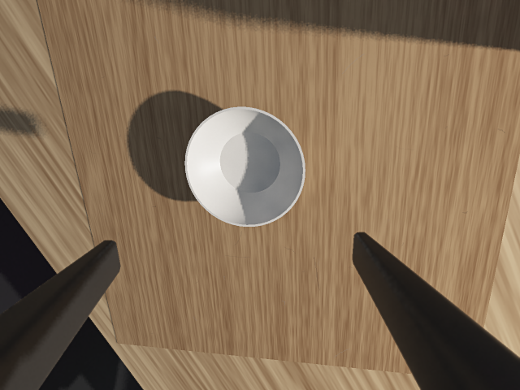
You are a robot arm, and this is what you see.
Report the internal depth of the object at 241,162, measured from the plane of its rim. 2.1 cm.
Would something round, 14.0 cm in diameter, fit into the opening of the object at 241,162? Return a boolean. False
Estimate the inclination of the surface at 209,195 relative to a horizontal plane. 52 deg.
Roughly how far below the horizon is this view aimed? 69 deg.
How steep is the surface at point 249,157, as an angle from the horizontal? 0 deg.
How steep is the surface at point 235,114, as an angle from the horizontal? 57 deg.
